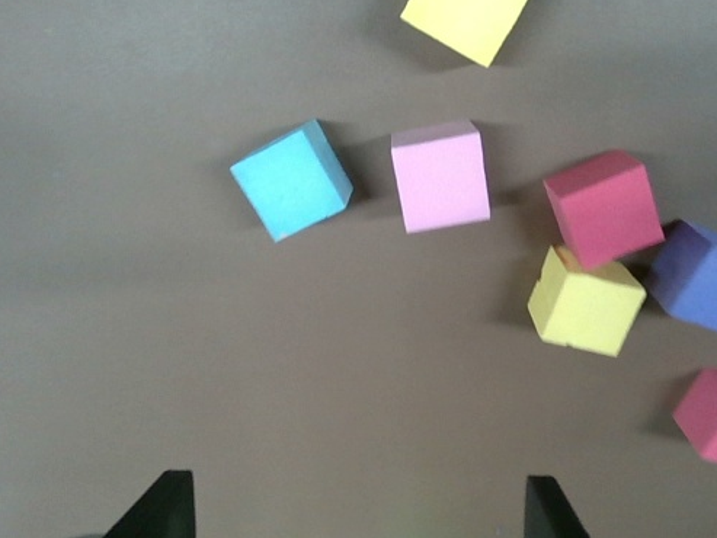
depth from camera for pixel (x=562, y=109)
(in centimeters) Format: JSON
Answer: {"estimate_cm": 42.0}
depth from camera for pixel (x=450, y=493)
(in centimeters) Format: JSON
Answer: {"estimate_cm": 56.7}
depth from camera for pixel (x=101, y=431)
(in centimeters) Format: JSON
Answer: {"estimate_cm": 56.7}
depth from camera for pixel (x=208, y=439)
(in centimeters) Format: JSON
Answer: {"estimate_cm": 56.2}
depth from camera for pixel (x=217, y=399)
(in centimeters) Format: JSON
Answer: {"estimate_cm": 54.2}
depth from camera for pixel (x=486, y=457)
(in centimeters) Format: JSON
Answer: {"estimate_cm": 54.6}
